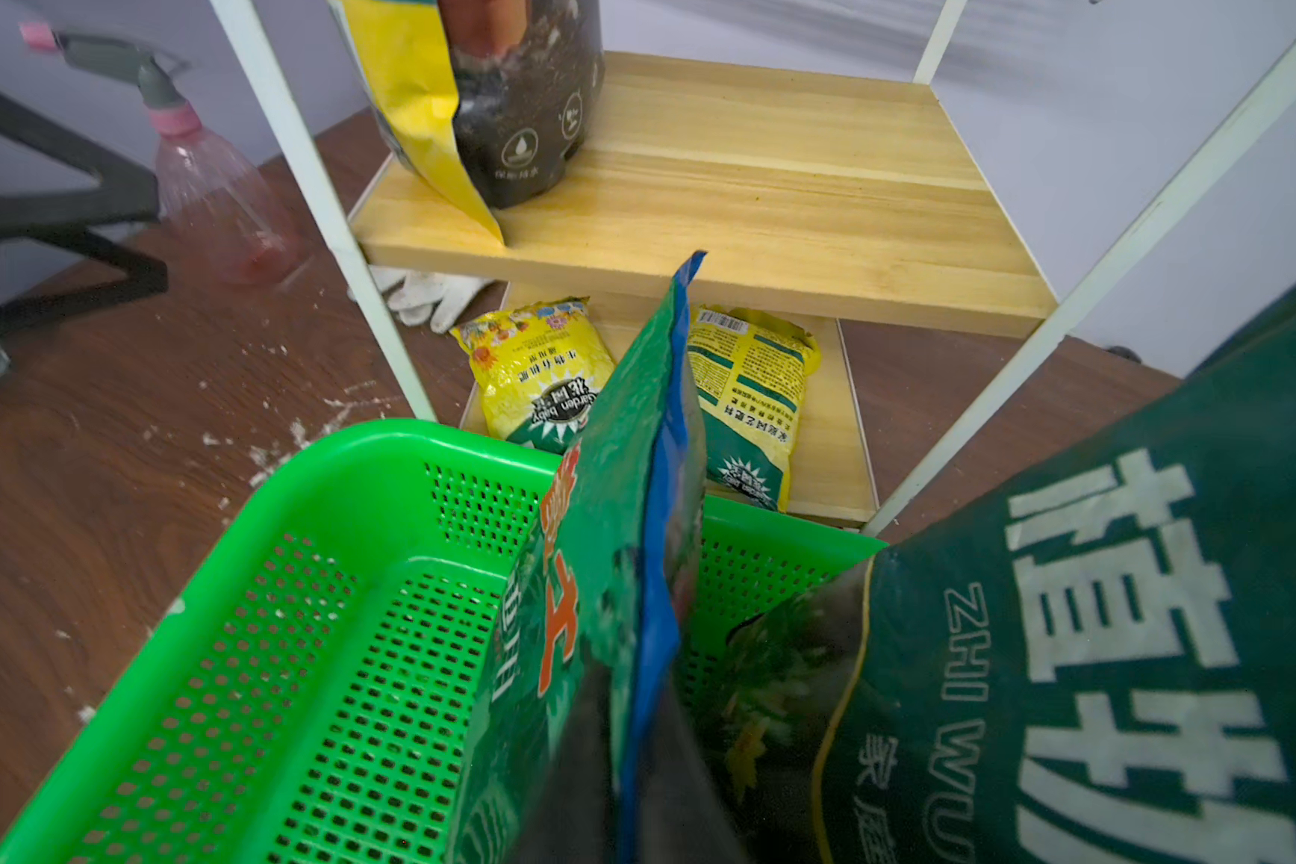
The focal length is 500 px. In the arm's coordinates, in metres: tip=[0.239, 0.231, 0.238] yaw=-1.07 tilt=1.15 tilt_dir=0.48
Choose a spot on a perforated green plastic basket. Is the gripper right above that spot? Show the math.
Perforated green plastic basket: at (363, 437)
Spot straight below the gripper: (621, 694)
Gap right in the picture ≈ -0.132 m
Gap up in the picture ≈ 0.137 m
Picture right, in the arm's axes = (cos(yaw), sin(yaw)) = (cos(-1.07), sin(-1.07)) = (0.480, -0.877)
Picture up, in the arm's axes = (-sin(yaw), cos(yaw)) = (0.877, 0.480)
Move = gap right · picture right + gap up · picture up = -0.132 · (0.480, -0.877) + 0.137 · (0.877, 0.480) = (0.057, 0.182) m
Goal = tip + move = (0.239, 0.231) + (0.057, 0.182) = (0.296, 0.413) m
Length of the move = √(0.057² + 0.182²) = 0.191 m
Lined up (within 0.02 m)? 0.191 ≥ 0.02, so no
